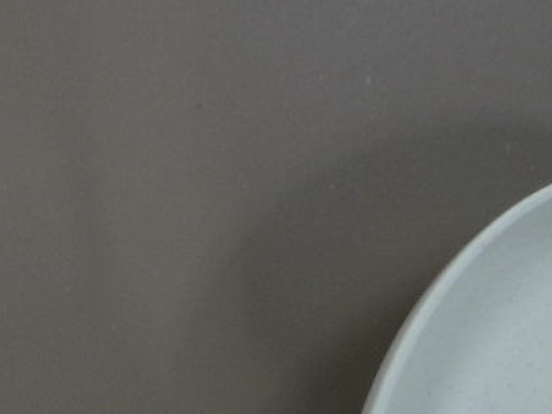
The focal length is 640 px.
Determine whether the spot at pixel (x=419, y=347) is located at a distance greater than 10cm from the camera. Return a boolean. true
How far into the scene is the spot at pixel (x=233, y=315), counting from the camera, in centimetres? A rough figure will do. 17
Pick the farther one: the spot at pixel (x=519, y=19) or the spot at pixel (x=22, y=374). spot at pixel (x=519, y=19)
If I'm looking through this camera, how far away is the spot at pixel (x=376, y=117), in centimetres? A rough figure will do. 18
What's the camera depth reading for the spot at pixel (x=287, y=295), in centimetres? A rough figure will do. 17
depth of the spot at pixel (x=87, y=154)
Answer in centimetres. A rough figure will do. 16
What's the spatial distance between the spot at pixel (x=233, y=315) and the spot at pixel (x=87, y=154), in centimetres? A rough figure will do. 6
